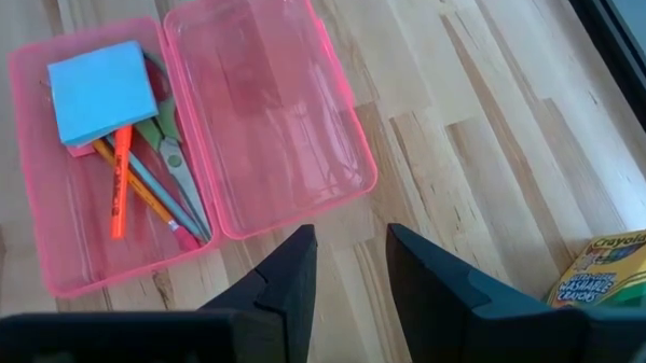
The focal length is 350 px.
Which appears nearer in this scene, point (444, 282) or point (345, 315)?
point (444, 282)

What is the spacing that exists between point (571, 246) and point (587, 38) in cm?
21.9

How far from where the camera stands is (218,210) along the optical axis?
11.46 inches

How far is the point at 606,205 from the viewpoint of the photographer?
31.8cm

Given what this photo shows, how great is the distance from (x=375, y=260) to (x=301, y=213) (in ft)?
0.244

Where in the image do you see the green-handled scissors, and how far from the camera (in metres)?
(176, 161), 0.294 metres

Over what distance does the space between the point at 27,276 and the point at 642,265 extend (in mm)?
452

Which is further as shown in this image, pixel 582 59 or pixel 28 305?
pixel 582 59

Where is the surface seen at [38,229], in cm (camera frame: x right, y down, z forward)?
(-23.5, 4.0, 28.3)

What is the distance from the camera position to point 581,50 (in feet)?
1.164

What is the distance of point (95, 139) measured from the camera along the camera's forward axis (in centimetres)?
28.9

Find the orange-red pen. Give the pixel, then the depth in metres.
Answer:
[122, 183], 0.278 metres

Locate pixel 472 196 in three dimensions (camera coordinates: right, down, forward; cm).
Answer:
(13.4, 1.4, 31.3)

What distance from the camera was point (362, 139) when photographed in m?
0.320

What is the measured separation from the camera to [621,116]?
1.114 ft

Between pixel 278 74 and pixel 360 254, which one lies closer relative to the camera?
pixel 360 254

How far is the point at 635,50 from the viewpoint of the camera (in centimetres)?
33.6

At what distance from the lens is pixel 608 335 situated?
35 millimetres

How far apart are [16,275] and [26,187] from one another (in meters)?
0.072
